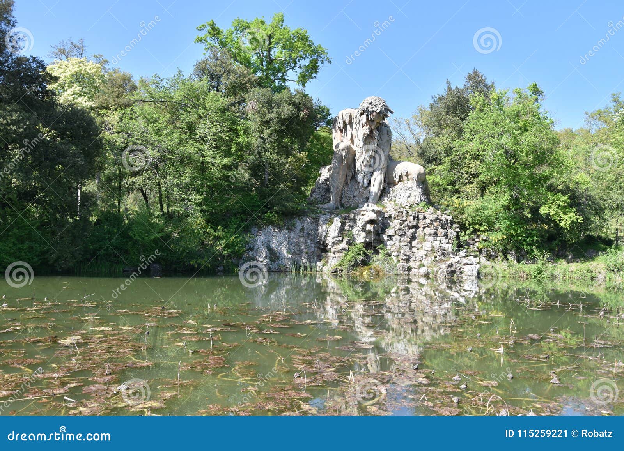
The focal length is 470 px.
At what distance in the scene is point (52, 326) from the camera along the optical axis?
334 inches

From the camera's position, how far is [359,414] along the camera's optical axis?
4852 millimetres

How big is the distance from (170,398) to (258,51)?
25944mm

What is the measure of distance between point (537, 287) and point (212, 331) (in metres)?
12.6

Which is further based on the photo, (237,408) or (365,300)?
(365,300)

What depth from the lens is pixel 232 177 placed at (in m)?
21.8

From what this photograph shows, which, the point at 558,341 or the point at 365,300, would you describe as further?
the point at 365,300

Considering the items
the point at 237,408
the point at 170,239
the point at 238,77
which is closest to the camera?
the point at 237,408

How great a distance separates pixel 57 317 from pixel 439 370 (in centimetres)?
737

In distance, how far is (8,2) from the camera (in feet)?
52.7

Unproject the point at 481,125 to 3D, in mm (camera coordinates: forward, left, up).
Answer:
(23312, -8436, 5001)

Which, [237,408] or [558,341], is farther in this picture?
[558,341]

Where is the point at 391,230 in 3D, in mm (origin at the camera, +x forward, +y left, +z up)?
(21078, -3598, -246)

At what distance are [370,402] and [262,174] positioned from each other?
18.6 metres

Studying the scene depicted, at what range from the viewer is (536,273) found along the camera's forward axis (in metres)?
19.9

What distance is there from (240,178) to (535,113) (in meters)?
14.4

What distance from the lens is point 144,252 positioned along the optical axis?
20.2 m

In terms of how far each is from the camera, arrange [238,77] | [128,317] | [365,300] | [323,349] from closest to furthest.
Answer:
1. [323,349]
2. [128,317]
3. [365,300]
4. [238,77]

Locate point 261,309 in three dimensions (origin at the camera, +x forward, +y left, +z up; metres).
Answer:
(10.95, 1.19, -1.97)

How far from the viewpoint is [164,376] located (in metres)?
5.93

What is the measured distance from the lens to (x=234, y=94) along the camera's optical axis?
83.2 feet

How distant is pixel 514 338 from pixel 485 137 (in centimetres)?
1686

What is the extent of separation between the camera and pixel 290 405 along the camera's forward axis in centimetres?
506
